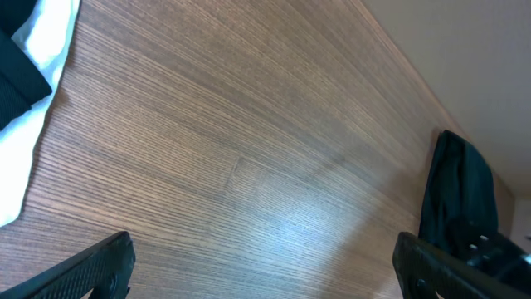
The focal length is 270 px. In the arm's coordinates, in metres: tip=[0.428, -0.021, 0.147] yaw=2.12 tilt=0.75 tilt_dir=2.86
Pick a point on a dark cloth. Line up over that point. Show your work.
Dark cloth: pixel (25, 87)
Going straight down, the gripper lands at: (157, 192)
Offset right in the picture ≈ -0.083 m
Offset up in the picture ≈ 0.071 m
Picture right, in the arm's axes = (cos(yaw), sin(yaw)) = (cos(2.12), sin(2.12)) = (-0.522, 0.853)
Picture up, in the arm's axes = (-sin(yaw), cos(yaw)) = (-0.853, -0.522)
Move = offset right × picture right + offset up × picture up = -0.083 × (-0.522, 0.853) + 0.071 × (-0.853, -0.522) = (-0.017, -0.108) m
Goal = tip + move = (0.428, -0.021) + (-0.017, -0.108) = (0.411, -0.129) m
Distance to move = √((-0.017)² + (-0.108)²) = 0.109 m
Lined up already (within 0.02 m)? 0.109 ≥ 0.02, so no
